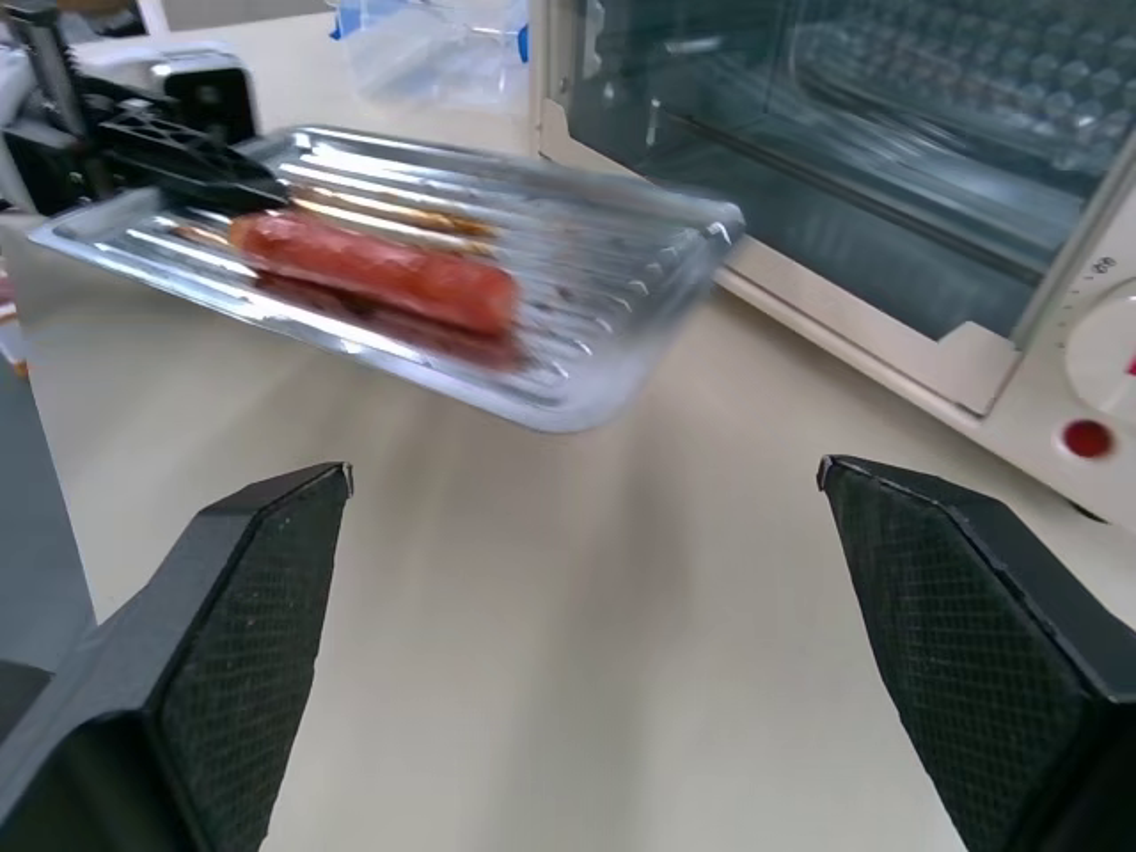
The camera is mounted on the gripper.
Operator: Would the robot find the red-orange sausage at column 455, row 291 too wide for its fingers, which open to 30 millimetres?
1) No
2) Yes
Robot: 1) No
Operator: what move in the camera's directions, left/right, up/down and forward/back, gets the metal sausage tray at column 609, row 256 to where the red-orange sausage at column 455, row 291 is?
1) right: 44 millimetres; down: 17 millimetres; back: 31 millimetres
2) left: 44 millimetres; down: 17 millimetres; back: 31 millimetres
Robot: 2) left: 44 millimetres; down: 17 millimetres; back: 31 millimetres
